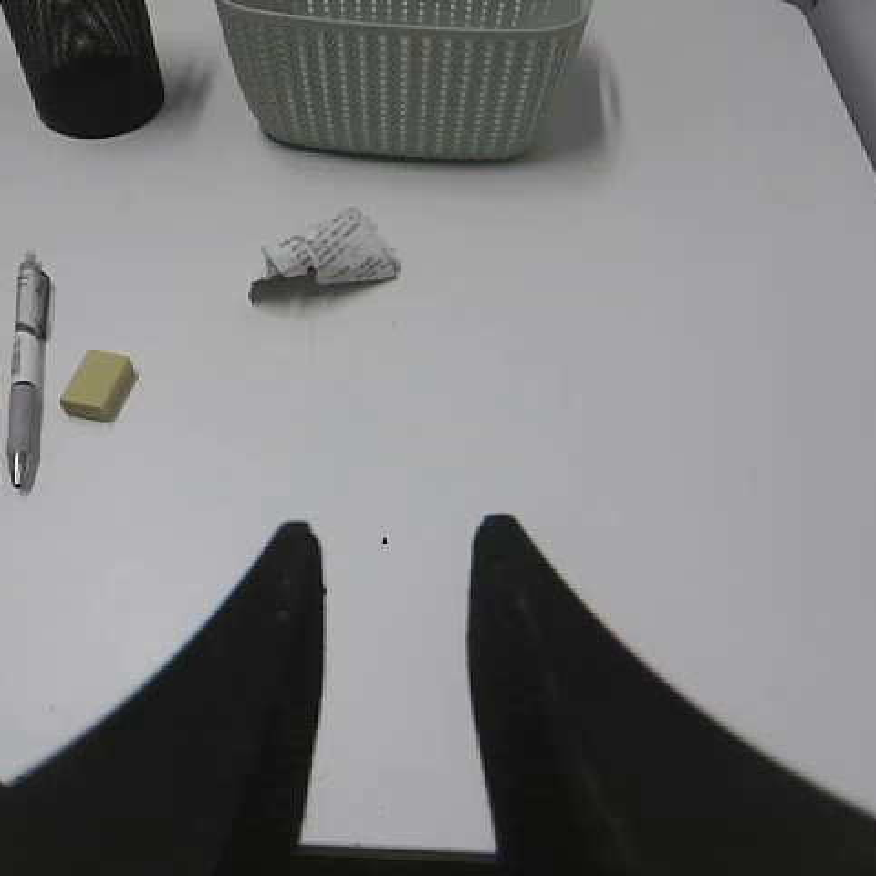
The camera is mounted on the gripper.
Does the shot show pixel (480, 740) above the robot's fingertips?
no
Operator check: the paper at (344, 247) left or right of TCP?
left
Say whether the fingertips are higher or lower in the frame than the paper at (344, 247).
lower
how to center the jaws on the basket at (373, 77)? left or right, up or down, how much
left by 0.7 cm / up by 3.5 cm
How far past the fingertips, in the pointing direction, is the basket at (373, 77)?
38.9 cm
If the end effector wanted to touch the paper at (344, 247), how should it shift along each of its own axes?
left by 2.2 cm / down by 3.9 cm / forward by 33.5 cm
